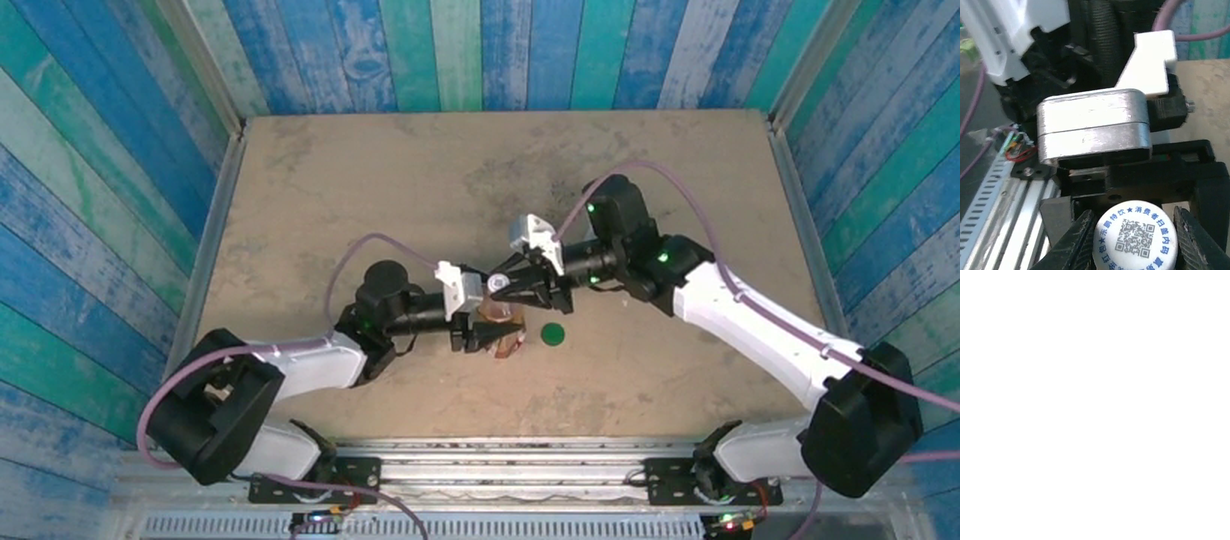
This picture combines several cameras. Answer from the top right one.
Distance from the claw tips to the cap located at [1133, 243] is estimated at 15 millimeters.
